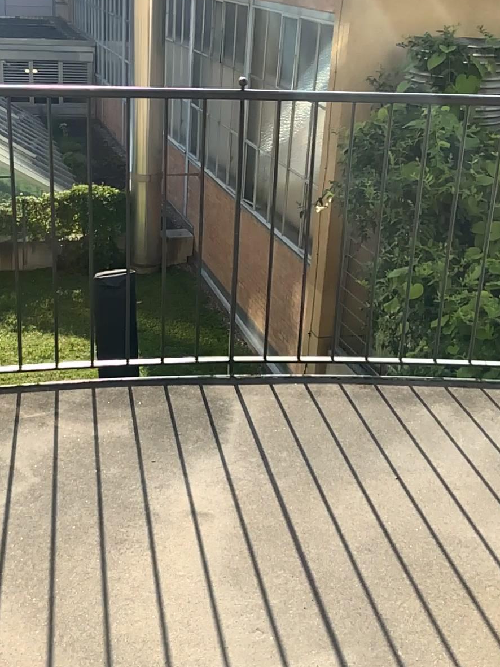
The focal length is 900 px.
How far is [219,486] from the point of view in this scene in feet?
8.62

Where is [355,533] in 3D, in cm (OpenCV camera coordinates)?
(28, 53, 245)

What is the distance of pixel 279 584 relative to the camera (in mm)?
2243

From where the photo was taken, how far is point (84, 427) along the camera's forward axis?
2901mm

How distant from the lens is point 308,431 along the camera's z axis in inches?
117

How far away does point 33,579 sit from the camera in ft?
7.17

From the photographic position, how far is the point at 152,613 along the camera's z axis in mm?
2109

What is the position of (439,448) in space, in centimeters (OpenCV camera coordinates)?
(60, 36, 290)

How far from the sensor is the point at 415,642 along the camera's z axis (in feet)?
6.87

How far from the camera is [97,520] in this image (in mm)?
2432

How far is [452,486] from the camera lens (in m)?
2.69
